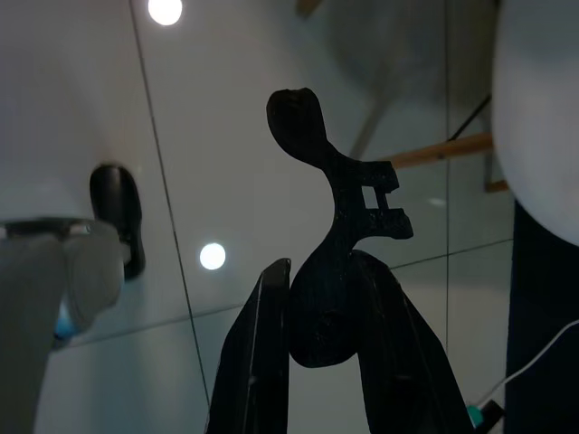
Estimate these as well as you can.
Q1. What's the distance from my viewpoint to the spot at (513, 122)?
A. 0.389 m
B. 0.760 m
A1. A

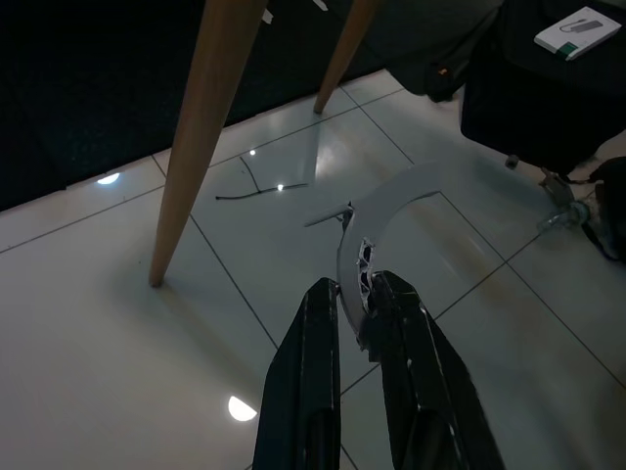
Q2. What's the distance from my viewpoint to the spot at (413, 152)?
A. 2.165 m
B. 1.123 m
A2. B

